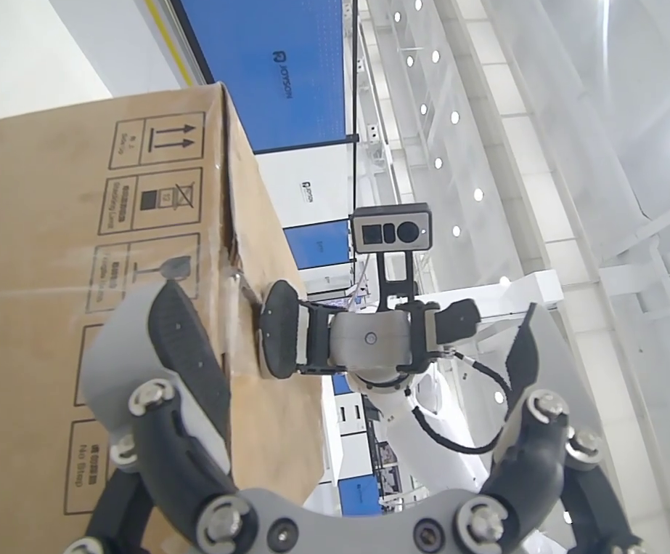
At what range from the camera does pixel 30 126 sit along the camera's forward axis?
0.640ft

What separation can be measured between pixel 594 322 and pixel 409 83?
5903 millimetres

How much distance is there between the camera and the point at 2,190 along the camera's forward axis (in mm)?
178

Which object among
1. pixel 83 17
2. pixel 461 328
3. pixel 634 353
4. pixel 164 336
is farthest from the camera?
pixel 634 353

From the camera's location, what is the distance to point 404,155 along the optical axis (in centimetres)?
735.7

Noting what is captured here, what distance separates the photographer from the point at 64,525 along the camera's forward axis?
13.0cm

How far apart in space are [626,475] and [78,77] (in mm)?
6149

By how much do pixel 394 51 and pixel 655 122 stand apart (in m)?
5.52

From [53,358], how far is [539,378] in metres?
0.19

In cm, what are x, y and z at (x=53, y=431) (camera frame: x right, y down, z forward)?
(-11.8, 6.4, 14.2)

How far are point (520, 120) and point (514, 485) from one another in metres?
6.50

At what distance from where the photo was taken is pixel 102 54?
140.8 centimetres

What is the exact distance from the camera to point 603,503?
0.06 m

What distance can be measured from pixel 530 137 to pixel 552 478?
639.6cm

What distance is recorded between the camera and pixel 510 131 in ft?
17.29

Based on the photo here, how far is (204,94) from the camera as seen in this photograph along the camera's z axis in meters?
0.20

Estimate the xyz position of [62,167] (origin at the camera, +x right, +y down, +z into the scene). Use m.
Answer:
(-0.141, -0.056, 0.182)

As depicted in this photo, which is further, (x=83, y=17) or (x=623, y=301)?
(x=623, y=301)

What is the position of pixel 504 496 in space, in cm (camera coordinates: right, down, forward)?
(3.3, 4.3, 6.3)

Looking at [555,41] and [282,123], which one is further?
[555,41]

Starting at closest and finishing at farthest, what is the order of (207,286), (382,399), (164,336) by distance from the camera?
1. (164,336)
2. (207,286)
3. (382,399)

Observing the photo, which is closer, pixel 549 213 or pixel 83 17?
pixel 83 17

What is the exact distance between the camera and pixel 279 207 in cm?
376.7
